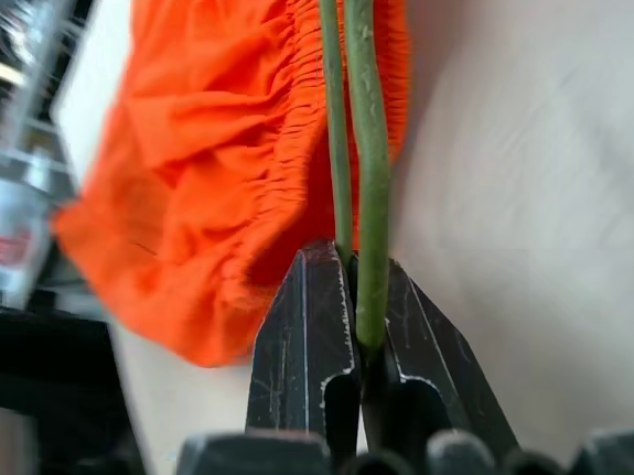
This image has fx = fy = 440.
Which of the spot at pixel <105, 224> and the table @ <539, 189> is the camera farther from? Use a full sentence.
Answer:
Of the two, the spot at pixel <105, 224> and the table @ <539, 189>, the farther is the spot at pixel <105, 224>.
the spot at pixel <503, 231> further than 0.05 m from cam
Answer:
Yes
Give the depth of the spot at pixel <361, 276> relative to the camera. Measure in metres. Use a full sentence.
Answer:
The distance from the camera to the spot at pixel <361, 276> is 0.06 m.
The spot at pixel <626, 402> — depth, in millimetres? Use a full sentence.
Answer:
In this image, the depth of the spot at pixel <626, 402> is roughly 83 mm.
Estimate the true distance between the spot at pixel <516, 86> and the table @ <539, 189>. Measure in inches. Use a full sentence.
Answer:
In the real scene, the spot at pixel <516, 86> and the table @ <539, 189> are separated by 1 in, point to point.
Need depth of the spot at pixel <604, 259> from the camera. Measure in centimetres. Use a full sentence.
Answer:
Along the camera's viewing axis, the spot at pixel <604, 259> is 9 cm out.
